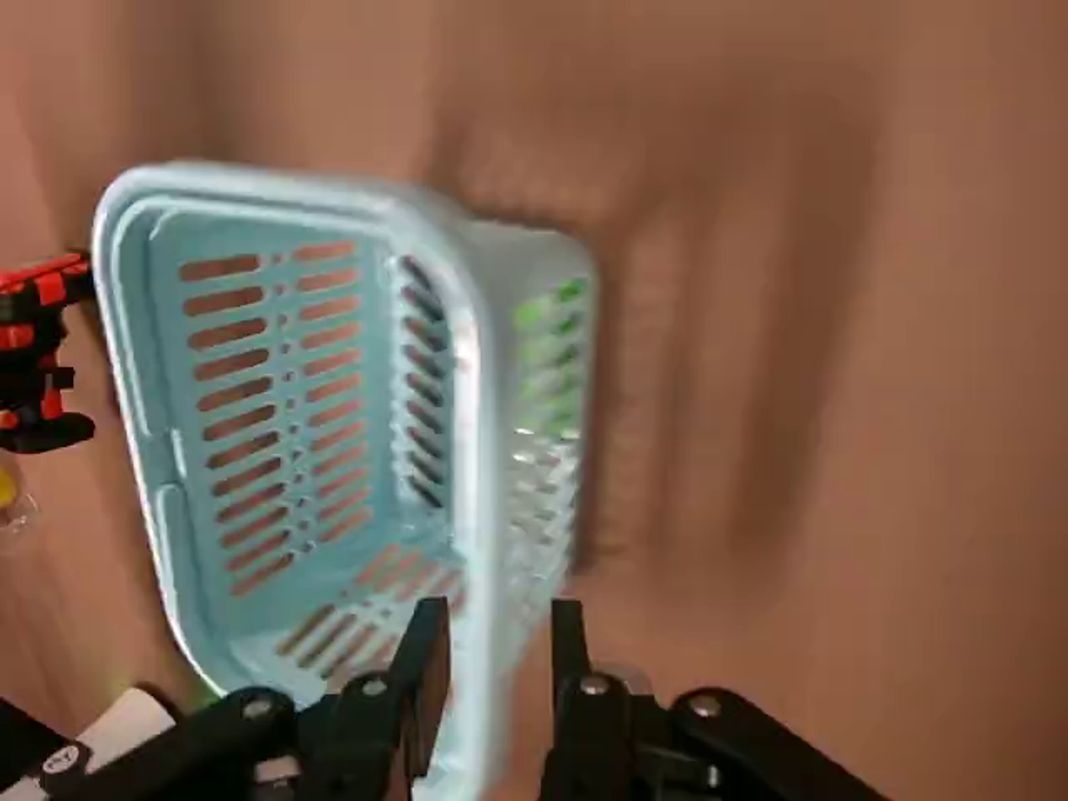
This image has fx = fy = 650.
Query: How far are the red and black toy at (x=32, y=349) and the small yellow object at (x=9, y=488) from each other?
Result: 429 millimetres
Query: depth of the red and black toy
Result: 576 millimetres
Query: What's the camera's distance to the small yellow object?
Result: 871 millimetres
